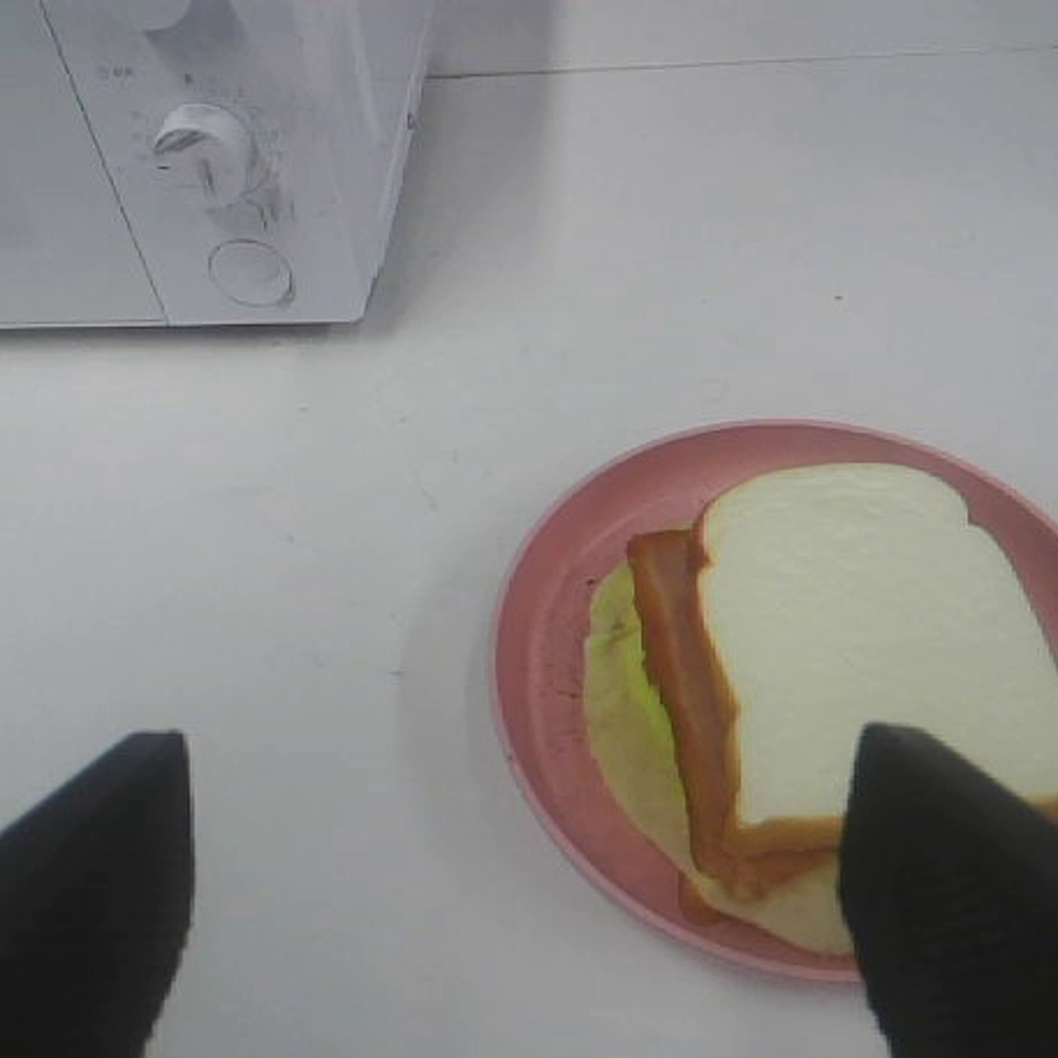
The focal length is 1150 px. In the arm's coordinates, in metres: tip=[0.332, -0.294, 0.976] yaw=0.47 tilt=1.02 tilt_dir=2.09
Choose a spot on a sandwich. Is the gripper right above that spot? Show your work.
Sandwich: at (864, 672)
Where the gripper would land: below the image
Gap right in the image: about 0.093 m
Gap up in the image: about 0.122 m
Image right, in the arm's axes = (cos(yaw), sin(yaw)) = (cos(0.47), sin(0.47)) = (0.892, 0.453)
Image up, in the arm's axes = (-sin(yaw), cos(yaw)) = (-0.453, 0.892)
Move = gap right * image right + gap up * image up = 0.093 * (0.892, 0.453) + 0.122 * (-0.453, 0.892) = (0.028, 0.151) m
Goal = tip + move = (0.332, -0.294) + (0.028, 0.151) = (0.360, -0.143) m
Distance to move = sqrt(0.028^2 + 0.151^2) = 0.154 m
Lined up (within 0.02 m)? 0.154 >= 0.02, so no
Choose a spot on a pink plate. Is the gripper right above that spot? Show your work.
Pink plate: at (552, 591)
Where the gripper would land: below the image
Gap right in the image: about 0.001 m
Gap up in the image: about 0.185 m
Image right, in the arm's axes = (cos(yaw), sin(yaw)) = (cos(0.47), sin(0.47)) = (0.892, 0.453)
Image up, in the arm's axes = (-sin(yaw), cos(yaw)) = (-0.453, 0.892)
Move = gap right * image right + gap up * image up = 0.001 * (0.892, 0.453) + 0.185 * (-0.453, 0.892) = (-0.083, 0.165) m
Goal = tip + move = (0.332, -0.294) + (-0.083, 0.165) = (0.249, -0.129) m
Distance to move = sqrt((-0.083)^2 + 0.165^2) = 0.185 m
Lined up (within 0.02 m)? 0.185 >= 0.02, so no
